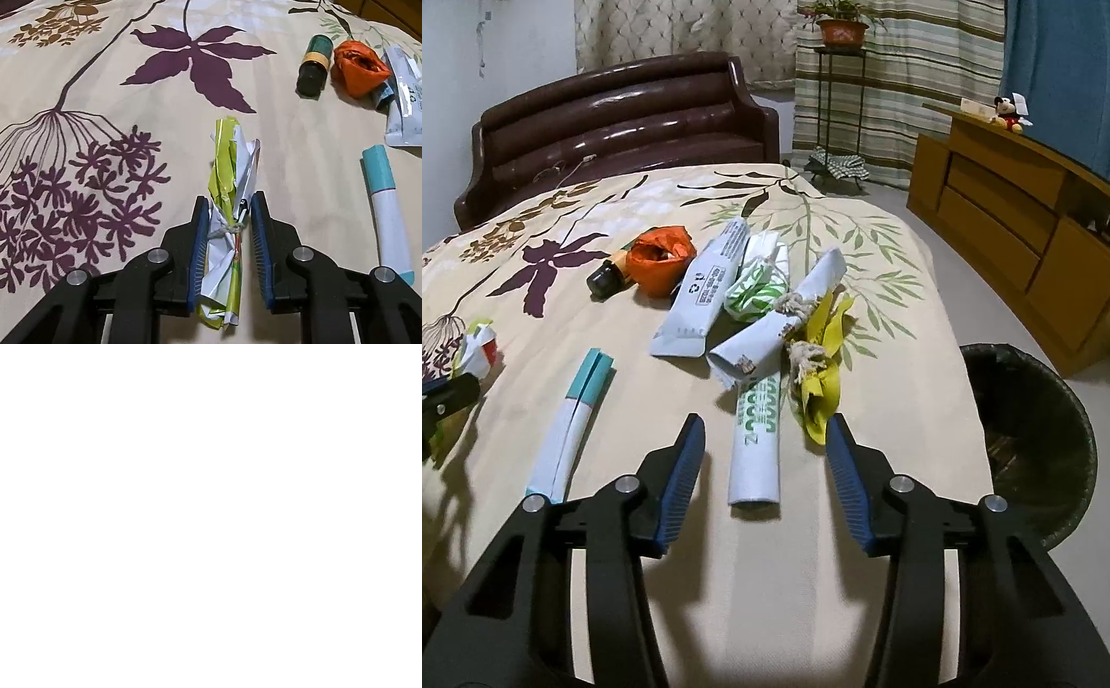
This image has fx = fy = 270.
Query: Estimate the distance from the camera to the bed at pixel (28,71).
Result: Maybe 7.6 inches.
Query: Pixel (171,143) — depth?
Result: I'd say 6.2 inches.
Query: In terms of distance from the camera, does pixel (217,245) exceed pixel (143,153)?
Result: no
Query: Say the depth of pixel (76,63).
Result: Close to 7.8 inches.
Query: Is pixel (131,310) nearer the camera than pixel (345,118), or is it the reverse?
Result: Pretty sure it's pixel (131,310).
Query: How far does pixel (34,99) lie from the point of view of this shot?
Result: Roughly 6.8 inches.
